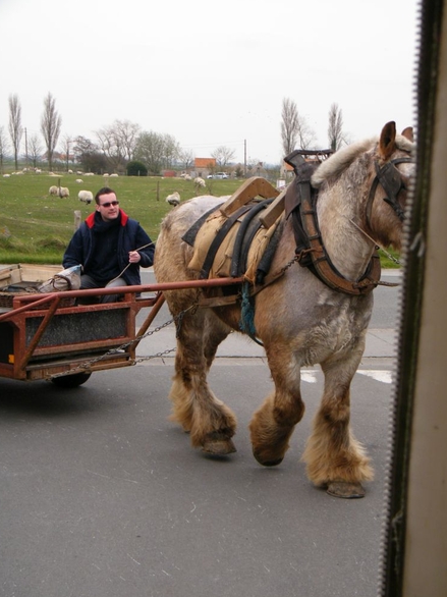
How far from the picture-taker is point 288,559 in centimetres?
392

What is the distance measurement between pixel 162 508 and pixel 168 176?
2772 inches

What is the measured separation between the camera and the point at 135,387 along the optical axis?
23.3 feet

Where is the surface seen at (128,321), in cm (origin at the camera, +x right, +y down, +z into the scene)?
(-76, 18, 638)

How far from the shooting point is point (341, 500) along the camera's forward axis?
4676 mm

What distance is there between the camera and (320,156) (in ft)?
16.0

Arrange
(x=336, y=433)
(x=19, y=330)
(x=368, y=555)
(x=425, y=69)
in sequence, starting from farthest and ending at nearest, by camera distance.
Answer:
(x=19, y=330) > (x=336, y=433) > (x=368, y=555) > (x=425, y=69)

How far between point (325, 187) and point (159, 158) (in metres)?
71.9

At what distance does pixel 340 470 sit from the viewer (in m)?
4.77

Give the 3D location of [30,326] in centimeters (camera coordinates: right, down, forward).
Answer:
(-140, 20, 579)

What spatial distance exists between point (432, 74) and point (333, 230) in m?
3.29

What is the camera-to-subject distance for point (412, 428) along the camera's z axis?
47.2 inches

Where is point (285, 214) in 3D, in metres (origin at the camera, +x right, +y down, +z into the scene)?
(0.36, -0.49, 4.68)

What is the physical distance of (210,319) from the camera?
5.96 metres

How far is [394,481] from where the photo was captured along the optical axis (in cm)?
124

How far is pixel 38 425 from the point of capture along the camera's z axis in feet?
19.5

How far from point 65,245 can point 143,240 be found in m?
10.5

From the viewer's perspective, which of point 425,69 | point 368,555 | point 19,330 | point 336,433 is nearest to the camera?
point 425,69

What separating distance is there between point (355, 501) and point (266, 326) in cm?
115

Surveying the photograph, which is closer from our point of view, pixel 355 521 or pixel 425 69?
pixel 425 69

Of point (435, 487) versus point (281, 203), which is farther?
point (281, 203)

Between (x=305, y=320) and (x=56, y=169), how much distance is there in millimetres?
78411

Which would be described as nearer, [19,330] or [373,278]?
[373,278]
